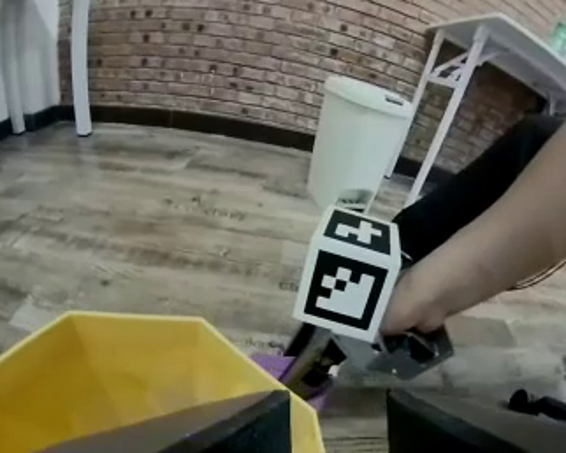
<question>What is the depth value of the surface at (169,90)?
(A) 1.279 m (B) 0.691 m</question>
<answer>A</answer>
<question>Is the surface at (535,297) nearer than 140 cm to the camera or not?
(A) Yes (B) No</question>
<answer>A</answer>
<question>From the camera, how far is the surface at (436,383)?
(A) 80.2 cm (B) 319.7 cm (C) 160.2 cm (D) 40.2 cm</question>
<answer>D</answer>
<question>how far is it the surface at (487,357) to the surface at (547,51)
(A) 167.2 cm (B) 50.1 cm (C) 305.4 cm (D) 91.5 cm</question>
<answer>D</answer>
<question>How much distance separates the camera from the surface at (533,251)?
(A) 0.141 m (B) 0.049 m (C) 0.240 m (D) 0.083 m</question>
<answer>A</answer>
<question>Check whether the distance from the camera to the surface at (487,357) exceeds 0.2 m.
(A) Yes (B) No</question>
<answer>A</answer>
